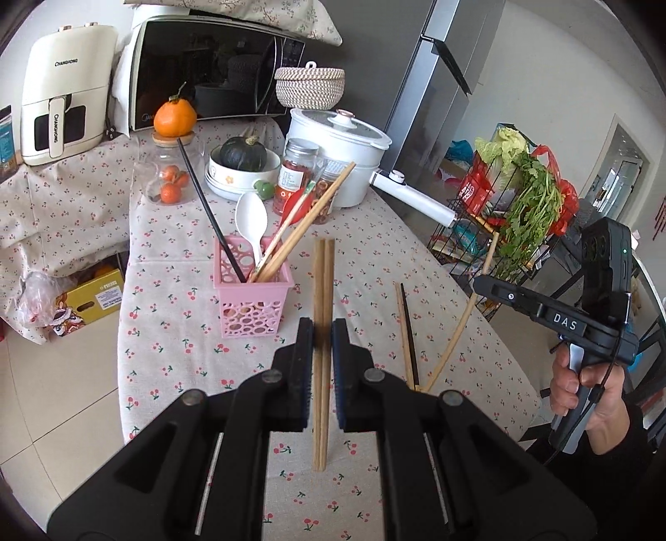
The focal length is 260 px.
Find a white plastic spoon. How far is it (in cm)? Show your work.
Position in the image: (250, 211)
Edge pixels: (236, 228), (267, 228)
Size in pixels = 267 − 236 = 31 px
True size ≈ 3.3 cm
Distance = focal length × true size / size in pixels = 260 × 3.3 / 31 = 27.7 cm
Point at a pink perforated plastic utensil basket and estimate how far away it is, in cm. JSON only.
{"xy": [250, 308], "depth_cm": 25.5}
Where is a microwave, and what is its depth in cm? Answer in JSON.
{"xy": [225, 63], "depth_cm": 42.0}
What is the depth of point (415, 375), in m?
0.306
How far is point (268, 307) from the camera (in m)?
0.262
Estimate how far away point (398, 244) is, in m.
0.541
